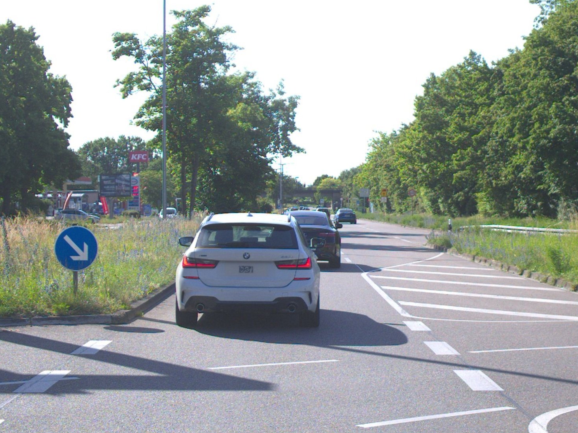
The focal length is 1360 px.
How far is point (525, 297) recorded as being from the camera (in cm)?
2325

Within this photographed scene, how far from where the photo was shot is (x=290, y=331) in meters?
16.6

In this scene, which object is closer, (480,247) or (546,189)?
(480,247)

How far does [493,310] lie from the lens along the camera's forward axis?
20.4 meters

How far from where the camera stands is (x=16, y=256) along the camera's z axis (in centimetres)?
1987

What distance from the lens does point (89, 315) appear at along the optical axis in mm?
17427

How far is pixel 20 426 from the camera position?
30.4 feet

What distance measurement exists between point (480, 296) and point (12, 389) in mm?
13263

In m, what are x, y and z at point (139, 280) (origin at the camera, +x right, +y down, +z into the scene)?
(-2.40, 1.03, 21.82)

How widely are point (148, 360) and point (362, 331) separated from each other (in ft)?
13.0

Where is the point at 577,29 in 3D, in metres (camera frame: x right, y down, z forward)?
(15.58, -10.06, 72.88)

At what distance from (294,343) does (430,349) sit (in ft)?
5.55

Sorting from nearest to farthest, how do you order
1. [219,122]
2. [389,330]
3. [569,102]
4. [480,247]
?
[389,330]
[480,247]
[219,122]
[569,102]

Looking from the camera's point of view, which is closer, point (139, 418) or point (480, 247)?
point (139, 418)

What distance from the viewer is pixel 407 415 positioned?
32.3ft

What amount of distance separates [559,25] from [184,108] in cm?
2204

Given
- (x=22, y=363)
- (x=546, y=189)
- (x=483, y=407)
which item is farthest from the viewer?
(x=546, y=189)

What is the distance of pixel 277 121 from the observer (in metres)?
78.3

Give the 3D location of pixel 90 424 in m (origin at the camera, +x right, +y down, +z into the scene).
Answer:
(-1.37, 1.43, 9.40)

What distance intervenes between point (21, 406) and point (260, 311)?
19.6 feet

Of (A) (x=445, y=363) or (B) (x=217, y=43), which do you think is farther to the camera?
(B) (x=217, y=43)

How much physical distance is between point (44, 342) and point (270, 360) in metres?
2.85

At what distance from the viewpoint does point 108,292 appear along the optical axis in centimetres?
1830
